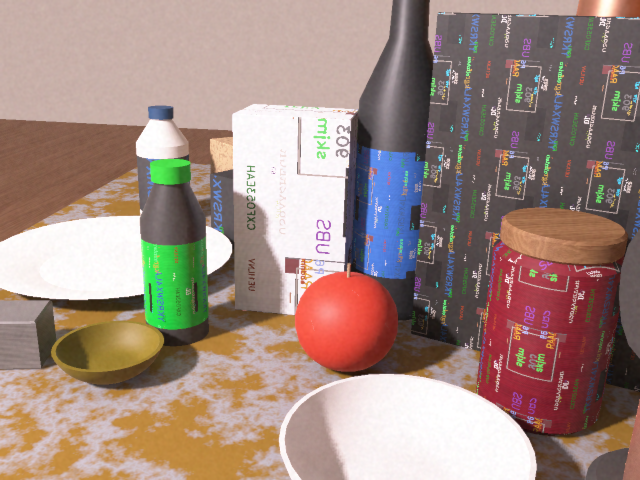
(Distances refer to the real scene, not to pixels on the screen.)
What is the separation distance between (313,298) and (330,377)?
0.06 m

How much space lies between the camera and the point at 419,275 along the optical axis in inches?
20.97

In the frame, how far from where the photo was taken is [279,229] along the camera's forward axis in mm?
555

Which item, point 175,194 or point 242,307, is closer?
point 175,194

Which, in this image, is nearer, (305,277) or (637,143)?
(637,143)

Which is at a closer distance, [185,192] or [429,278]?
[185,192]

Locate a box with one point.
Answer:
[291, 201]

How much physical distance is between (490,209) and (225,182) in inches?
12.91

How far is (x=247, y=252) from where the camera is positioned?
0.57 metres

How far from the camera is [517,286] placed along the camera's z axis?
15.68 inches

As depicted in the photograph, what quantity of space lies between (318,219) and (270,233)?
0.04 m

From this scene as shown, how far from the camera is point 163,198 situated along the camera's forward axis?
0.49 meters

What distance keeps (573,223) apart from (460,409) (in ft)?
0.45

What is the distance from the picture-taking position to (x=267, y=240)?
56.0 centimetres

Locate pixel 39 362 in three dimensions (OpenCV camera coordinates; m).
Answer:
(-0.206, 0.090, 0.478)

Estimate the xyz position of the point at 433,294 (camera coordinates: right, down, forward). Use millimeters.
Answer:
(93, 44, 531)

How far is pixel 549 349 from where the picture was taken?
1.301 feet

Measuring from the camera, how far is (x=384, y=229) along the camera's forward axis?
551 mm

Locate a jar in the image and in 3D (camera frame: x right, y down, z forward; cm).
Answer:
(551, 318), at (13.9, 4.7, 39.0)
